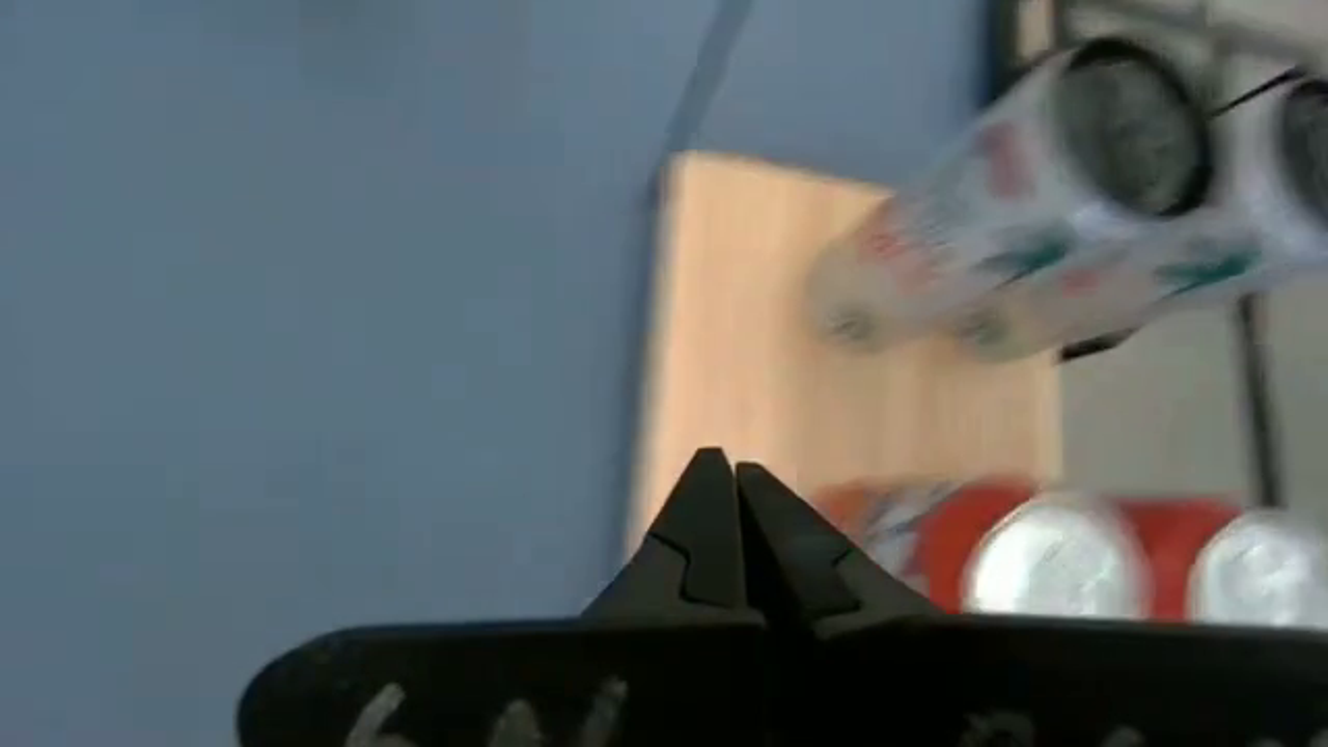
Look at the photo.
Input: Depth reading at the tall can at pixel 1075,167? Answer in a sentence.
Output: The tall can at pixel 1075,167 sits about 171 millimetres away.
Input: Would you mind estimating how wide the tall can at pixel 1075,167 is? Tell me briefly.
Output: Probably around 51 millimetres.
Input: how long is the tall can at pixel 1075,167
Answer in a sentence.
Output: It comes to about 158 millimetres.
